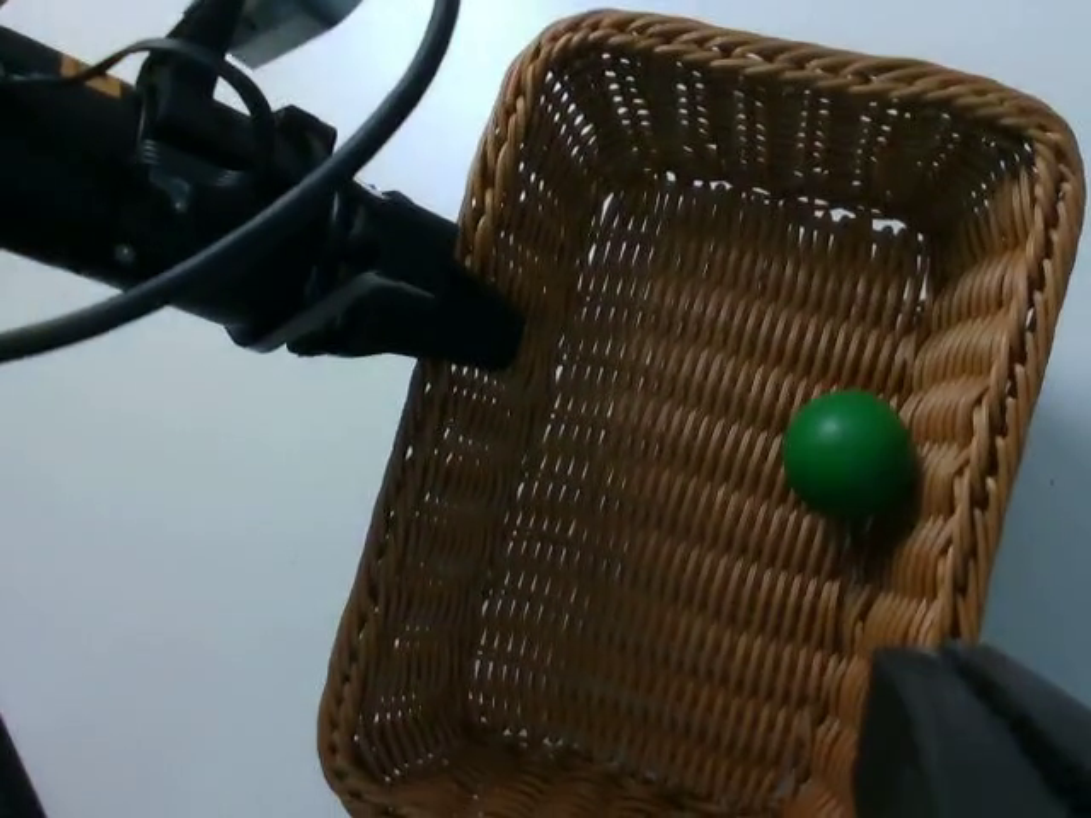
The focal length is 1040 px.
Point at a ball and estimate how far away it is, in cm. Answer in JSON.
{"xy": [848, 454], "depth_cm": 36.9}
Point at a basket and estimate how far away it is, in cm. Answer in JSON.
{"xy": [684, 512], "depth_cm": 42.4}
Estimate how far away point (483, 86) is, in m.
0.549
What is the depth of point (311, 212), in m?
0.284
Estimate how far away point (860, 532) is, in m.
0.403
